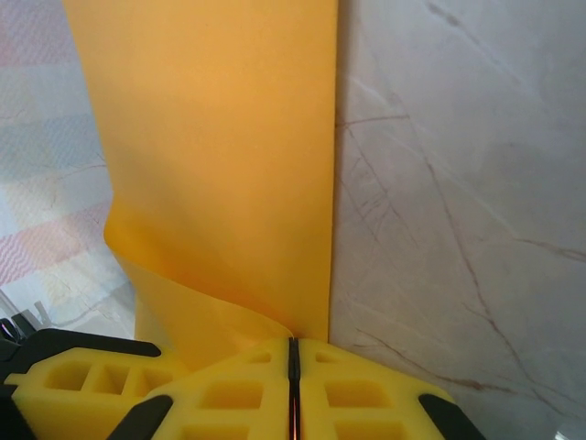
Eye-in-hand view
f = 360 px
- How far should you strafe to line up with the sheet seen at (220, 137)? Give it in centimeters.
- 1.7 centimeters to the left
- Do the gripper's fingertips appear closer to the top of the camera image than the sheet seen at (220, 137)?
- no
